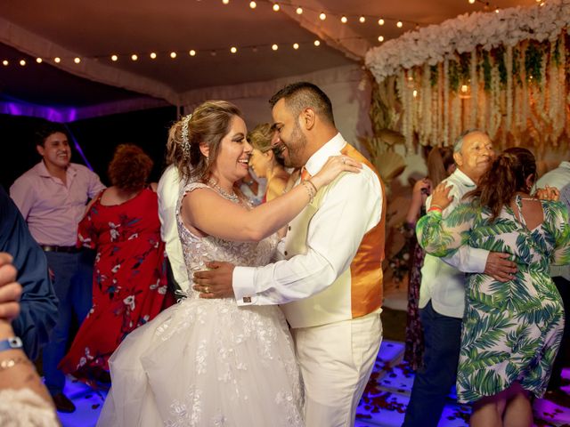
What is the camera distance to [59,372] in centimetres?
345

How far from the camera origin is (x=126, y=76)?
21.9 ft

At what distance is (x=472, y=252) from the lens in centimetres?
242

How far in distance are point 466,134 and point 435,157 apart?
82 centimetres

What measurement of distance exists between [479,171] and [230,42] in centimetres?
361

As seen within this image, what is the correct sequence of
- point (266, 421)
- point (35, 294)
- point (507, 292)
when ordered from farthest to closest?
point (507, 292), point (266, 421), point (35, 294)

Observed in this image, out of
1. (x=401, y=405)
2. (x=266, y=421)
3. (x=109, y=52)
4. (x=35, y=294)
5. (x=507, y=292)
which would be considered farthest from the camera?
(x=109, y=52)

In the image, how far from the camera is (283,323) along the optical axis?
1.92 m

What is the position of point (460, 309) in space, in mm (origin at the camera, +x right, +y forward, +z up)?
(882, 2654, -483)

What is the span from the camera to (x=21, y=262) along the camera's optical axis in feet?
4.19

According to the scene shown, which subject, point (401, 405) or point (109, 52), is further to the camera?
point (109, 52)

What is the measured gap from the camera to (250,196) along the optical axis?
4375 mm

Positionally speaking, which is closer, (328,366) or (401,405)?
(328,366)

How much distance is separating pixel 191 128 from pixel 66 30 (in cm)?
396

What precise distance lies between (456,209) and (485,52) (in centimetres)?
289

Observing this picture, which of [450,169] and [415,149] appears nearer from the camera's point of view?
[450,169]

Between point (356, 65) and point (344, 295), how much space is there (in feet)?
16.8

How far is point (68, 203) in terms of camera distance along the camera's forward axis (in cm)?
374

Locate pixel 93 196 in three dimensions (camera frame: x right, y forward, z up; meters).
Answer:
(-1.47, 4.03, 0.13)

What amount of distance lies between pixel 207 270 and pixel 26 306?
0.66 meters

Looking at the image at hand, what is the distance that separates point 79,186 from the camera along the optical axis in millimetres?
3865

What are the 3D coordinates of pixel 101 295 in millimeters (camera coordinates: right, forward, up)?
(-1233, 3529, -552)

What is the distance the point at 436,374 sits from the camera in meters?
2.60
